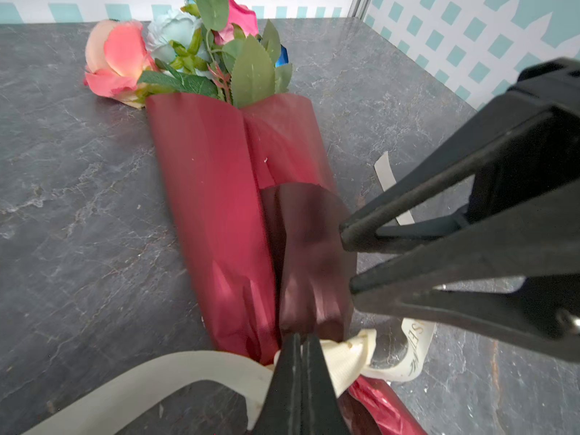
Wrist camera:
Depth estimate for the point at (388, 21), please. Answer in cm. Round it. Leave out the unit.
60

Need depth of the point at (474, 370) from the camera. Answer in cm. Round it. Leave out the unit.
22

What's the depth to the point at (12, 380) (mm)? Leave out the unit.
120

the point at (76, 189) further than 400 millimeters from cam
no

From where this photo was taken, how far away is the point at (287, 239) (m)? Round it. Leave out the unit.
0.13

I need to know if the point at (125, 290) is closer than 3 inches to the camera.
no

